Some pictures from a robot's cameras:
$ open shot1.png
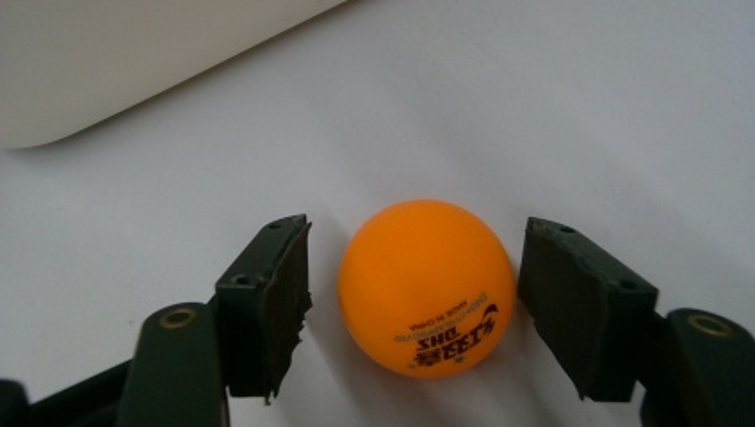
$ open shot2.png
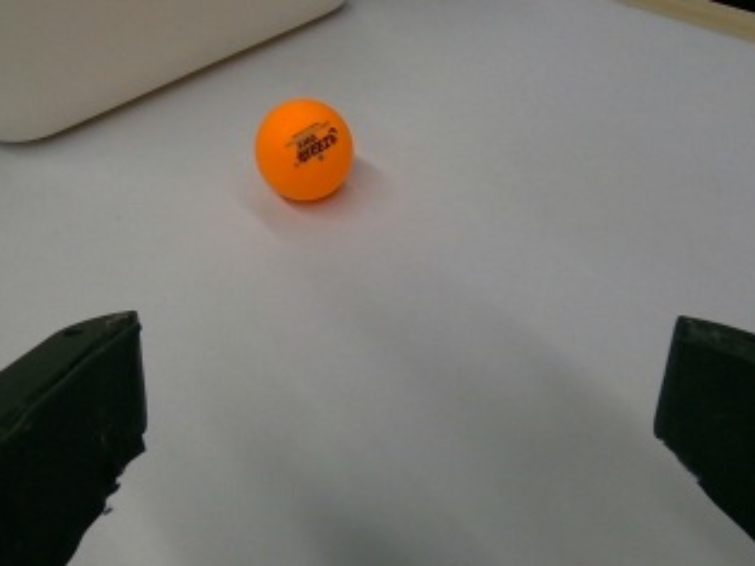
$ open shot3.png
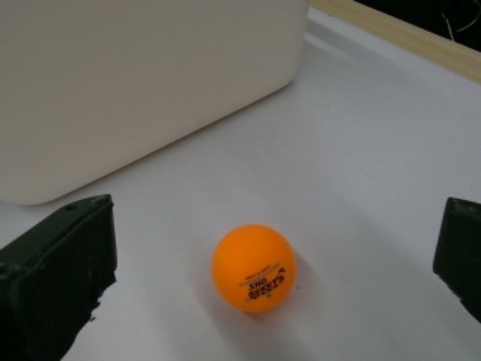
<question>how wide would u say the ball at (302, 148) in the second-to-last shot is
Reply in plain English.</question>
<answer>From the image, the width of the ball at (302, 148) in the second-to-last shot is estimated at 37 millimetres.</answer>
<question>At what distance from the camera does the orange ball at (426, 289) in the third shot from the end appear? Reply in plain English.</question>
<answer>From where the picture was taken, the orange ball at (426, 289) in the third shot from the end is about 73 millimetres away.</answer>
